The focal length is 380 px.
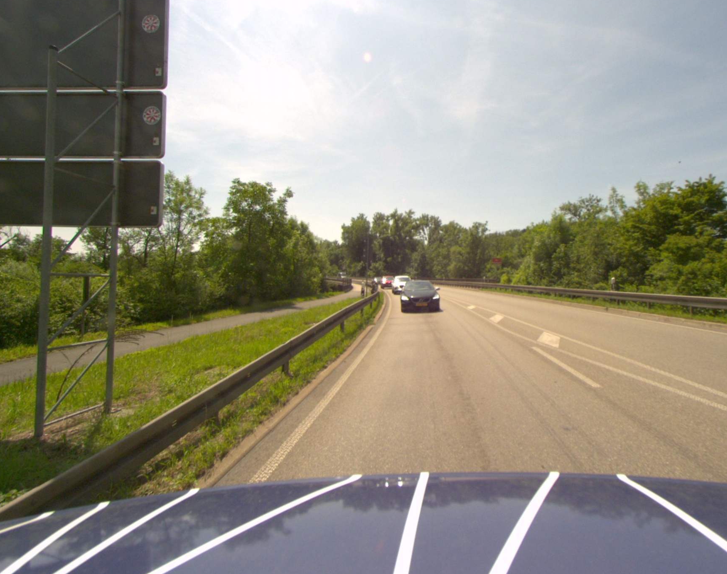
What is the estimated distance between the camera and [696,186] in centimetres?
1677

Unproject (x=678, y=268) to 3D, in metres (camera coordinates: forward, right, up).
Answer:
(12.66, 11.88, 0.70)

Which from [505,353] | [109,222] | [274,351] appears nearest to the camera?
[109,222]

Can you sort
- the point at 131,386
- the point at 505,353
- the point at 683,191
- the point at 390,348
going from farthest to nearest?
the point at 683,191
the point at 390,348
the point at 505,353
the point at 131,386

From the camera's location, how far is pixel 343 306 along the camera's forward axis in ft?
66.6

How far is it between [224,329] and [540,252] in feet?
72.3

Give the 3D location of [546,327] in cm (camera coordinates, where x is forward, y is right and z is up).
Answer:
(1124, 577, -126)

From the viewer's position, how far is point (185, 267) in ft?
58.2

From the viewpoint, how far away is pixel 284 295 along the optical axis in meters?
26.4

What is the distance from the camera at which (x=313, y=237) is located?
28534 millimetres

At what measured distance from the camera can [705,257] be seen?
1371 cm

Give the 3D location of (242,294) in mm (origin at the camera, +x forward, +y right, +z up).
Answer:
(21866, -6159, -365)

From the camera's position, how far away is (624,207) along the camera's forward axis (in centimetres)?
2465

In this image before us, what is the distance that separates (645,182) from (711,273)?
1492 cm

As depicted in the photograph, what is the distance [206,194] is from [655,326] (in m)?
18.9

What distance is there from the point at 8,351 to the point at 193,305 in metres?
7.03

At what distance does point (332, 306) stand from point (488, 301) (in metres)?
9.32

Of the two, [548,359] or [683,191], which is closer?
[548,359]

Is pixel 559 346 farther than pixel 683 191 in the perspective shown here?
No

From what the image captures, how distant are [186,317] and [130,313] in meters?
2.59

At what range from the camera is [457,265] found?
2469 inches

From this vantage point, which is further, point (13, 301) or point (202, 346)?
point (13, 301)

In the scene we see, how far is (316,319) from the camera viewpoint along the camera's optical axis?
46.6 ft
